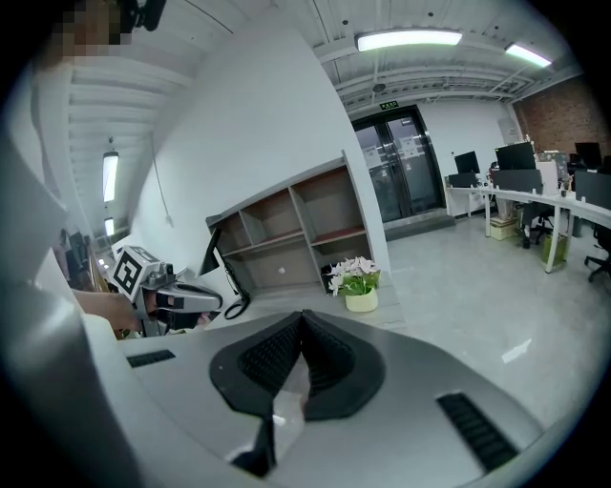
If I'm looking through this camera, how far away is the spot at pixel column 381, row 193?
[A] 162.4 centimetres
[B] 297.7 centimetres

[B]

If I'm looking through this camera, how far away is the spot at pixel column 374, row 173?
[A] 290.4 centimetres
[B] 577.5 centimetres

[A]

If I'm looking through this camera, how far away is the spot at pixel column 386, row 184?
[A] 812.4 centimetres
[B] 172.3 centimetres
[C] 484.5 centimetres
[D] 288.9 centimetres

[D]

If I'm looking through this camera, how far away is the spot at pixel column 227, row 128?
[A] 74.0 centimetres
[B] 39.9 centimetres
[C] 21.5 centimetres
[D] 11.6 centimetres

[A]

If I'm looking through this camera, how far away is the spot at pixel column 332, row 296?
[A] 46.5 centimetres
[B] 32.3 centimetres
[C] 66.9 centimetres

[C]

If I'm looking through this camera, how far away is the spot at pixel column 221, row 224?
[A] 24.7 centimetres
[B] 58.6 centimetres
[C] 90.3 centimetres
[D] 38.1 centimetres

[C]

